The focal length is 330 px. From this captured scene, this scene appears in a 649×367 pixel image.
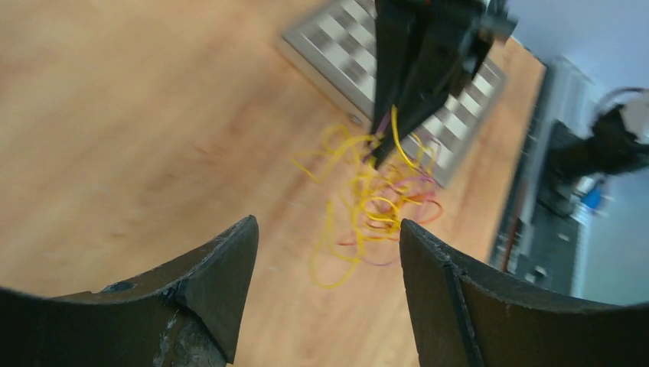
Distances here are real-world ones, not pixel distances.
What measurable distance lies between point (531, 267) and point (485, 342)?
0.49 meters

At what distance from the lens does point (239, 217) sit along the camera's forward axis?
0.34 metres

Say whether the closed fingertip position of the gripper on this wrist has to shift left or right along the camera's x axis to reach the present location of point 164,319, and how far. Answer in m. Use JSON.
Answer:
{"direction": "left", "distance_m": 0.031}

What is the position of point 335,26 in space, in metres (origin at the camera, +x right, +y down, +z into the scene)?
(0.007, -0.218, 0.447)

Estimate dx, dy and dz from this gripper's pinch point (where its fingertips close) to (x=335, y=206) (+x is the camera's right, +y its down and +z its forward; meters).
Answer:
(0.007, 0.005, 0.236)

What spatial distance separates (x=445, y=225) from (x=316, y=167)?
0.625ft

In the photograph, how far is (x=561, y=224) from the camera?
0.53 metres

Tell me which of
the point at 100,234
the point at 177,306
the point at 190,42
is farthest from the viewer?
the point at 190,42

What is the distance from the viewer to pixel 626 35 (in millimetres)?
645

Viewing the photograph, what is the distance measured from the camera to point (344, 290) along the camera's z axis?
14.06 inches

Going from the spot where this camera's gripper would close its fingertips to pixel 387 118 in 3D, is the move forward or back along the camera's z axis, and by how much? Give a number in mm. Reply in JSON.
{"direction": "forward", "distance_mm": 87}

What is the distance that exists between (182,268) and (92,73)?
34.1 cm

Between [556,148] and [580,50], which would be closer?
[556,148]

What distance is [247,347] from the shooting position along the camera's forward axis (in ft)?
0.99

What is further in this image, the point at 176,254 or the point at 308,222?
the point at 308,222

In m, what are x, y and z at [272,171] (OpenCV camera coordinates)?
(-0.064, -0.017, 0.369)

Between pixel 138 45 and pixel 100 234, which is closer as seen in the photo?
pixel 100 234

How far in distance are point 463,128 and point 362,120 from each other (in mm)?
158

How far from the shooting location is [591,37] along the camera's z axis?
0.67 m

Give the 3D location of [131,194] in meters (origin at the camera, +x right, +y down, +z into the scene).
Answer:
(-0.186, 0.007, 0.306)

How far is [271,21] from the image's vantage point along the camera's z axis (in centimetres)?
43.8

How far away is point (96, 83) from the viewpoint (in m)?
0.33

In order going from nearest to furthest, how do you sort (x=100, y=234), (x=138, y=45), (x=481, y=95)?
1. (x=100, y=234)
2. (x=138, y=45)
3. (x=481, y=95)

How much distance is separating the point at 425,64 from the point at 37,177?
0.33 meters

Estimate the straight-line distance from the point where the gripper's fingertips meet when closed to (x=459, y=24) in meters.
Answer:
0.13

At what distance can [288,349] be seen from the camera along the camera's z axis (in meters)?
0.32

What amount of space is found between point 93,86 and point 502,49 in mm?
673
